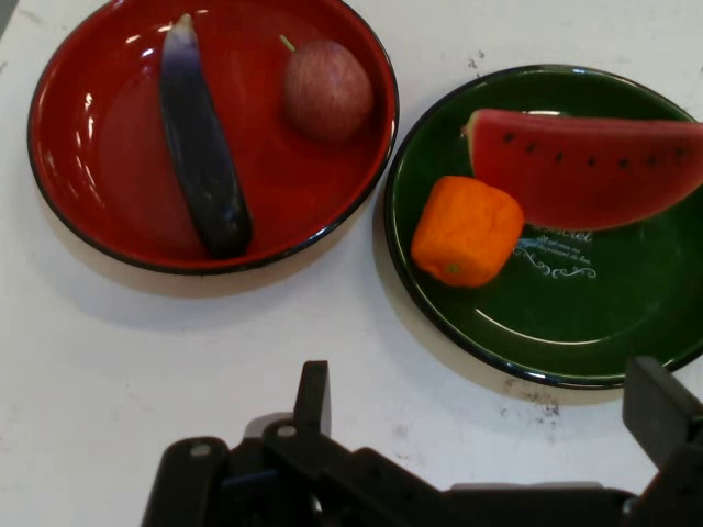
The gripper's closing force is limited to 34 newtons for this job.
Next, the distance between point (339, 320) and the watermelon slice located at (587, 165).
17.6 cm
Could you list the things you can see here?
I can see two plates, a toy-like eggplant, a round reddish-purple fruit, a watermelon slice, an orange chunky object and a black gripper on a white surface.
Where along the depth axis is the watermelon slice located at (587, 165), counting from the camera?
39.6 cm
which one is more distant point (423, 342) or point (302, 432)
point (423, 342)
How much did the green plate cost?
I can't tell from a photo.
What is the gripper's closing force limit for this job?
34 newtons.
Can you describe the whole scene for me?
Two glossy round plates with dark rims sit on a white, slightly marked surface, and each holds a couple of items that look like fruit or vegetables. The black fingers of a gripper reach in from the bottom of the view.
